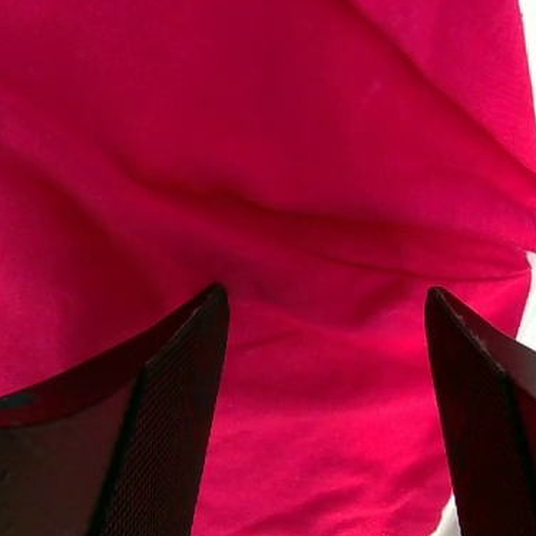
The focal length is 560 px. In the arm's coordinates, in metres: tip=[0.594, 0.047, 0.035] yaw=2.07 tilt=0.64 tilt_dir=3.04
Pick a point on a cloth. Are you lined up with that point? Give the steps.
Cloth: pixel (154, 88)
Spot straight below the gripper: (306, 272)
Offset right in the image: about -0.037 m
Offset up in the image: about 0.053 m
Image right, in the arm's axes = (cos(yaw), sin(yaw)) = (cos(2.07), sin(2.07)) = (-0.479, 0.878)
Image up, in the arm's axes = (-sin(yaw), cos(yaw)) = (-0.878, -0.479)
Move = offset right * image right + offset up * image up = -0.037 * (-0.479, 0.878) + 0.053 * (-0.878, -0.479) = (-0.029, -0.058) m
Target = tip + move = (0.594, 0.047) + (-0.029, -0.058) = (0.565, -0.011) m
Distance to move = sqrt((-0.029)^2 + (-0.058)^2) = 0.065 m
Lined up (within 0.02 m)? 0.065 >= 0.02, so no
